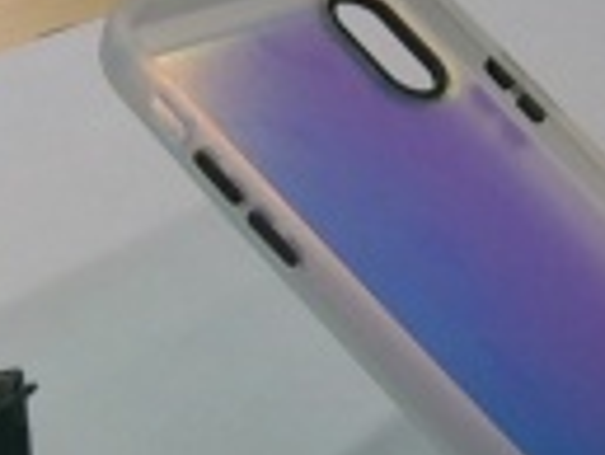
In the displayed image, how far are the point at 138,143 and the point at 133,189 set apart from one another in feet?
0.092

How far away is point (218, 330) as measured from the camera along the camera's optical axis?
0.288 m

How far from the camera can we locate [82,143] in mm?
361

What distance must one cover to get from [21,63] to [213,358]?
0.586 ft

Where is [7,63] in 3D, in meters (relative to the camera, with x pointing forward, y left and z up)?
(0.403, 0.113, 0.062)

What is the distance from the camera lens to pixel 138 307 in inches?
11.60

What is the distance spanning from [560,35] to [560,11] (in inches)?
0.88

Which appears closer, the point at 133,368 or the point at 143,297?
the point at 133,368

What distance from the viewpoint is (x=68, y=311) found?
29.2 centimetres

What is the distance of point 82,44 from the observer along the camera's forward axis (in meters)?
0.418

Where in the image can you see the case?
[508,297]

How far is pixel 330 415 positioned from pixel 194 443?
0.037 m

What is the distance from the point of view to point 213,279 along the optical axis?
30.7cm

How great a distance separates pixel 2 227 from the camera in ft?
1.050

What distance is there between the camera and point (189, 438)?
256 millimetres

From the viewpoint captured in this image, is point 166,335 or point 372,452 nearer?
point 372,452

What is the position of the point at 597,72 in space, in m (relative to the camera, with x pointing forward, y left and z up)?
(0.430, -0.123, 0.063)
